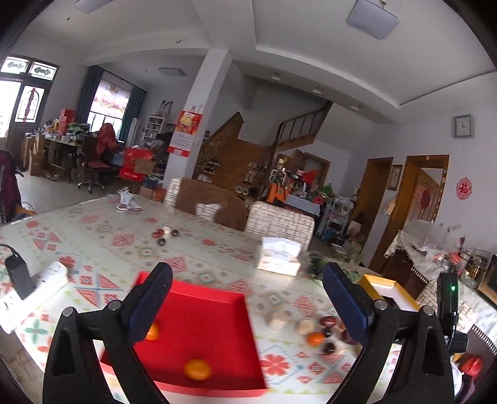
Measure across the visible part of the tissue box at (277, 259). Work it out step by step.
Physical span ~ 7.0 cm
Edge pixels: (274, 272), (280, 251)
Span in the image = sqrt((280 - 274)**2 + (272 - 251)**2) = 22 px
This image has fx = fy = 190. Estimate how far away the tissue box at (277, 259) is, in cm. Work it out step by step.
Depth = focal length * physical span / span in the image = 190 * 7.0 / 22 = 60.5 cm
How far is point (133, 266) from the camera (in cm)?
39.6
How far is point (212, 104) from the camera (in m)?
2.645
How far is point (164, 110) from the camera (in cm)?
566.8
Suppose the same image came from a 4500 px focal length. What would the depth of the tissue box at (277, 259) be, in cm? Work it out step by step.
Depth = focal length * physical span / span in the image = 4500 * 7.0 / 22 = 1431.8 cm
